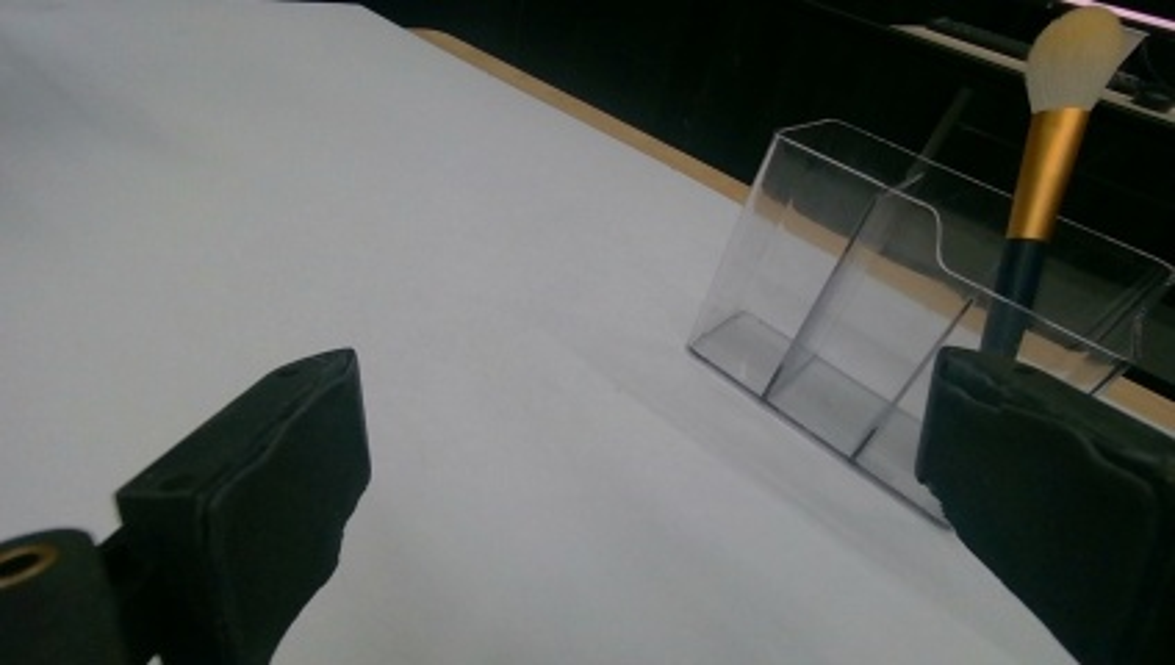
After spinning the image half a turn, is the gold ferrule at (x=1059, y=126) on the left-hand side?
yes
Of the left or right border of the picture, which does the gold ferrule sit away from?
left
